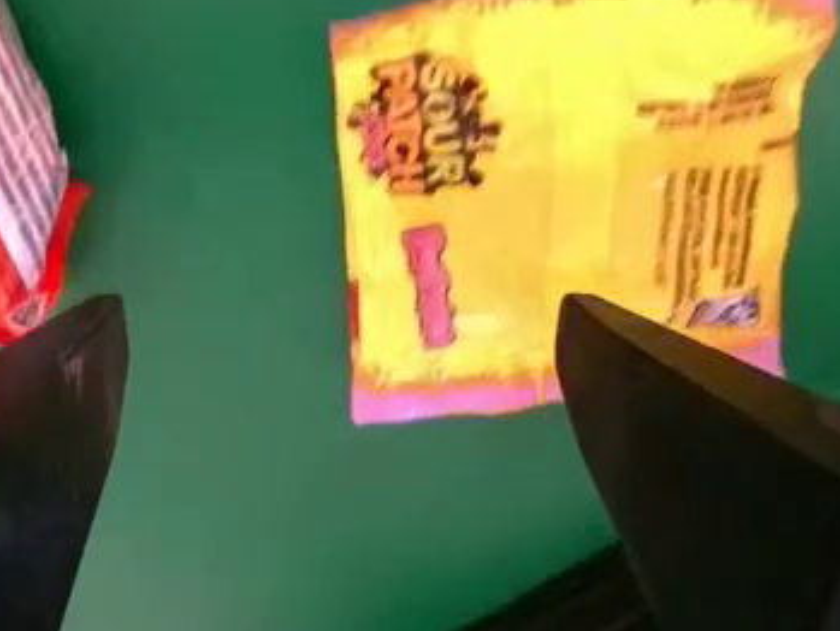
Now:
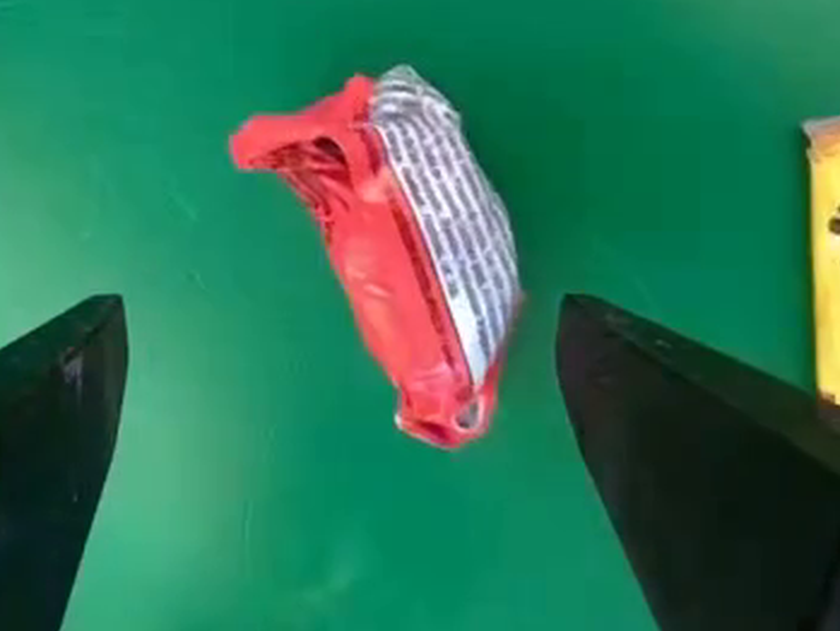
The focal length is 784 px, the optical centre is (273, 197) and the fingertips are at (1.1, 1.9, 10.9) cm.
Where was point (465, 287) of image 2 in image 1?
out of view
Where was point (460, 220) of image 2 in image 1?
out of view
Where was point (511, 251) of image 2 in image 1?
[50, 137]
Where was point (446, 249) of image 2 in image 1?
out of view
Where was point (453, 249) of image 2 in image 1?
out of view
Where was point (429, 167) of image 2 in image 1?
out of view
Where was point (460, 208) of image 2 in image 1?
out of view
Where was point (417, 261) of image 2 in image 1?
out of view
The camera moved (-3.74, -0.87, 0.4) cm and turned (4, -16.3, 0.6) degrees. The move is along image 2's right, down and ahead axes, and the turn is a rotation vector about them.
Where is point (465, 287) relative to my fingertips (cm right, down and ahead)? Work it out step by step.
In image 1: out of view, so can't triangulate
Estimated depth ≈ 12.2 cm
Right of the camera = (x - centre x) · depth / focal length = (465 - 273) · 12.2 / 784 = 3.0 cm
Down from the camera = (y - centre y) · depth / focal length = (287 - 197) · 12.2 / 784 = 1.4 cm
From the fingertips = (right, down, depth) - fingertips = (3.0, 1.4, 12.2) - (1.1, 1.9, 10.9) = (1.9, -0.5, 1.3) cm
Between the fingers? maybe
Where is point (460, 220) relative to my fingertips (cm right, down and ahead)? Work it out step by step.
In image 1: out of view, so can't triangulate
Estimated depth ≈ 12.1 cm
Right of the camera = (x - centre x) · depth / focal length = (460 - 273) · 12.1 / 784 = 2.9 cm
Down from the camera = (y - centre y) · depth / focal length = (220 - 197) · 12.1 / 784 = 0.4 cm
From the fingertips = (right, down, depth) - fingertips = (2.9, 0.4, 12.1) - (1.1, 1.9, 10.9) = (1.8, -1.5, 1.2) cm
Between the fingers? no
